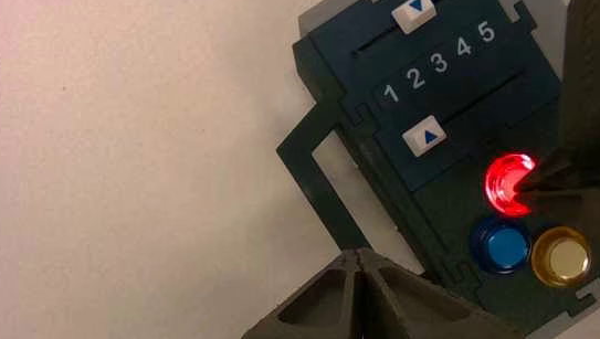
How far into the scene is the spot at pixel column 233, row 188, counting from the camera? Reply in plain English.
Somewhere near 13.7 inches.
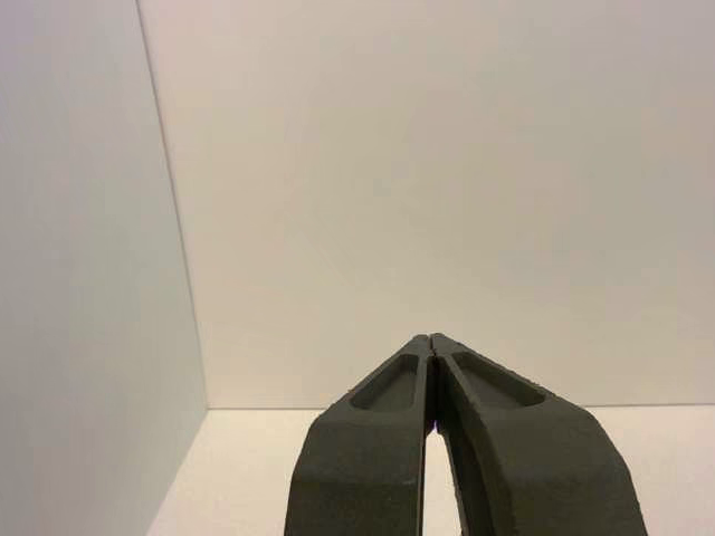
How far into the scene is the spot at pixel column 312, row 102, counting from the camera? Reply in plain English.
Somewhere near 21.2 inches.
